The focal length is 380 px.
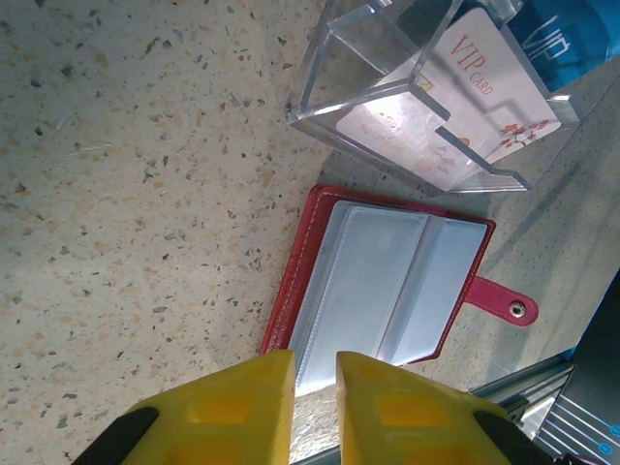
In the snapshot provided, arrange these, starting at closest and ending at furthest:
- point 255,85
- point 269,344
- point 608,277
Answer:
point 255,85
point 269,344
point 608,277

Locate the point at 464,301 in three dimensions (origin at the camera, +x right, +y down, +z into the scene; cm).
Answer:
(11.2, 5.0, 27.1)

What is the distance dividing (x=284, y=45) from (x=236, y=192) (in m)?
0.050

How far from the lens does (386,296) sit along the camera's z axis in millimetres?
192

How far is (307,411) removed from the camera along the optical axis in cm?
20.7

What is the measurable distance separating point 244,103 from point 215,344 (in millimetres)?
92

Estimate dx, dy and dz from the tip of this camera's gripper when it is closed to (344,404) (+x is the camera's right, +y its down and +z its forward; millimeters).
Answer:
(5, -3, -24)

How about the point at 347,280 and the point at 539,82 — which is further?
the point at 347,280

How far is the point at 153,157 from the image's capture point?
0.358 ft

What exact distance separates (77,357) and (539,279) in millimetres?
379

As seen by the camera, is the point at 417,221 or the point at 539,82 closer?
the point at 539,82

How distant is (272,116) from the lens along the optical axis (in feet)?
0.417

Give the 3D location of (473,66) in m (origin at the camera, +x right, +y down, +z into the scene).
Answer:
(0.052, -0.052, 0.118)

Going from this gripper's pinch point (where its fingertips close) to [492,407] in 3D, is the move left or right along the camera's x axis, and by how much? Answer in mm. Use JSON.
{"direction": "right", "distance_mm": 30}

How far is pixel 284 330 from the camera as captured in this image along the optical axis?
160 millimetres

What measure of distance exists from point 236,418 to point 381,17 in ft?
0.442

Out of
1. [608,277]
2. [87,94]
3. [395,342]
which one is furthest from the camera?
[608,277]

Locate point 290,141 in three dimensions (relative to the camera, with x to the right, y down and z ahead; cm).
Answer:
(-0.7, -3.2, 13.5)

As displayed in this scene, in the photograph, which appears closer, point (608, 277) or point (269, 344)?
point (269, 344)

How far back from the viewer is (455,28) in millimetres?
105

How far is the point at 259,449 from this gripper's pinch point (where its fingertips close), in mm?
41

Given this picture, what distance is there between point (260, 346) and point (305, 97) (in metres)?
0.105

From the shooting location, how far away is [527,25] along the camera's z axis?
0.125 m

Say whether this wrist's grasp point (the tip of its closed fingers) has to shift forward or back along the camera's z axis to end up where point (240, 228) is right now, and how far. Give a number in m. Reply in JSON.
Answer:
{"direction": "forward", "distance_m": 0.043}

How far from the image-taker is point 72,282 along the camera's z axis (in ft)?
0.357

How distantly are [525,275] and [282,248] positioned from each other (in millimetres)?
274

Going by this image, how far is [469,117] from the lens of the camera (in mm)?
142
